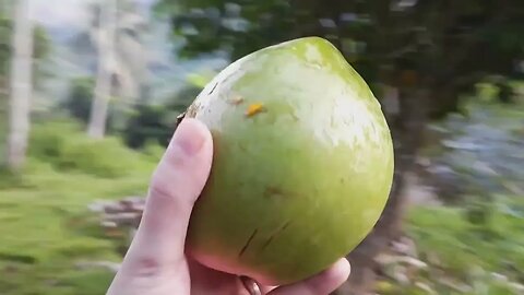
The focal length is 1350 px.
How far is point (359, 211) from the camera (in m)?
0.708
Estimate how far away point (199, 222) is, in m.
0.708
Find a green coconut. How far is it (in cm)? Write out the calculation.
Position in the image: (289, 164)
Edge pixels: (261, 282), (318, 37)
Apparent span = √((318 − 261)² + (282 − 37)²) = 252 px
Real span ≈ 13.0 cm
Distance from the camera = focal length × real span ÷ apparent span = 1350 × 13.0 ÷ 252 = 69.6 cm
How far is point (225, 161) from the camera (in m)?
0.693
